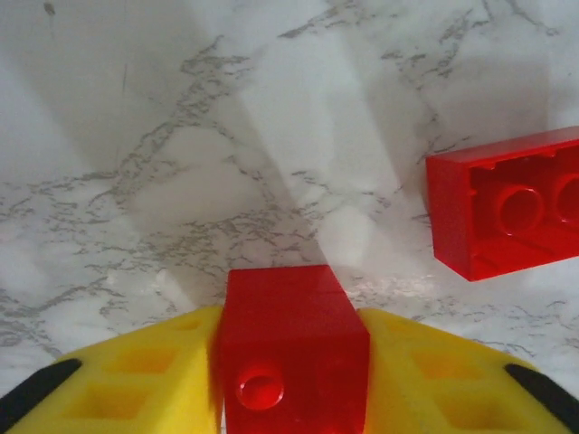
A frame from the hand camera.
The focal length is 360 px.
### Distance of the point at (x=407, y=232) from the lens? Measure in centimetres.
Around 11.1 centimetres.

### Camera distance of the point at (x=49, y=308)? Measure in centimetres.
10.3 centimetres, roughly.

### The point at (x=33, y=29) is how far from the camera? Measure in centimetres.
I'd say 8.6 centimetres.

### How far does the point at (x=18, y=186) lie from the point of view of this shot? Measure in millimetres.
About 94 millimetres.

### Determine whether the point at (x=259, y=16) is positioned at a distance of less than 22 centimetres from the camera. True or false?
true

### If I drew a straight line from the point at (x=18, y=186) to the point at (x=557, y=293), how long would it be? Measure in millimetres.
They're about 174 millimetres apart.

